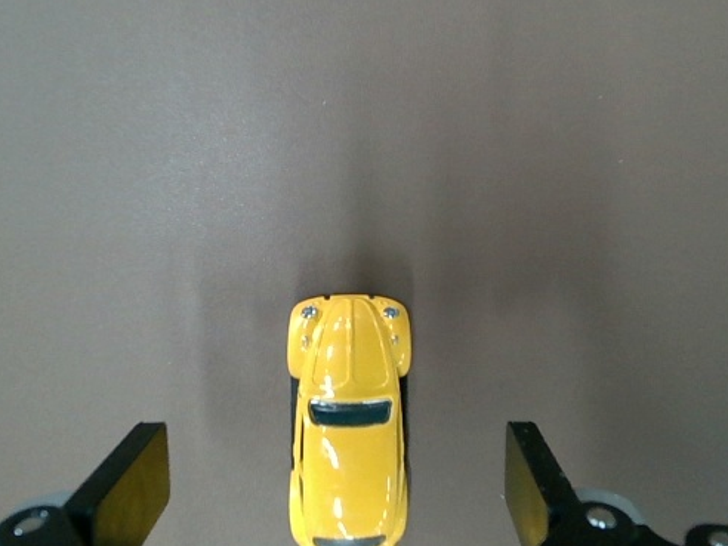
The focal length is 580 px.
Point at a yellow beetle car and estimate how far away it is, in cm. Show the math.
Pixel: (348, 339)
Edges: (292, 429), (404, 429)
Apparent size = 404 - 292 = 112 px
Actual size: about 4.1 cm
Depth = focal length * actual size / apparent size = 580 * 4.1 / 112 = 21.2 cm
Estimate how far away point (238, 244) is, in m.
0.228
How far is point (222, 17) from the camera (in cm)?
22.4
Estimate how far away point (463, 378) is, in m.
0.237
